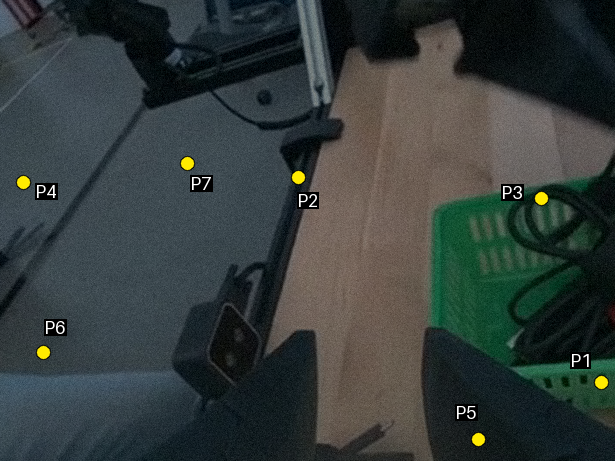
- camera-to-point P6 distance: 1917 mm.
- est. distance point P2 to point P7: 2072 mm.
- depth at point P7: 2490 mm.
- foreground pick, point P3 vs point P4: Point P3.
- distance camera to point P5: 76 mm.
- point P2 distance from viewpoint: 498 mm.
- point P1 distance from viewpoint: 222 mm.
